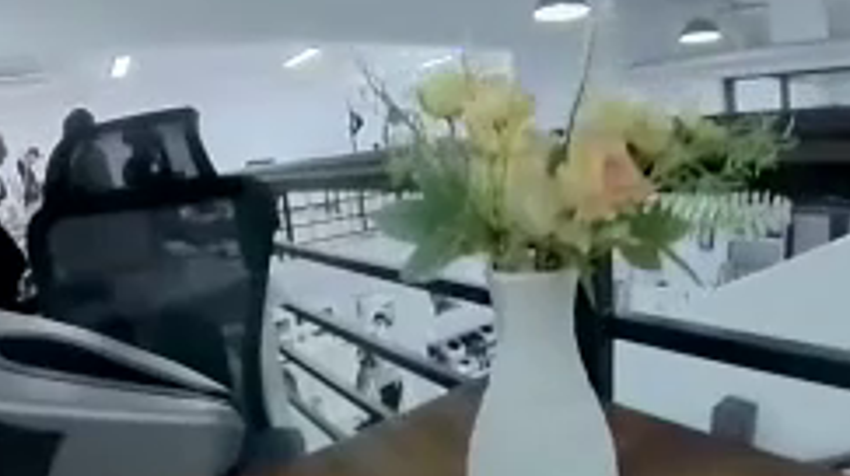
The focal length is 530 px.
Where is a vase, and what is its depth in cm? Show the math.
Pixel: (543, 453)
Edges: (480, 400), (599, 400)
Span in the image = 599 - 480 = 119 px
True span ≈ 7.3 cm
Distance from the camera = focal length * true span / span in the image = 530 * 7.3 / 119 = 32.5 cm
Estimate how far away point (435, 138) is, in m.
0.299
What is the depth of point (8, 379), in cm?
12.1
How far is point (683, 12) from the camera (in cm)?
539.2
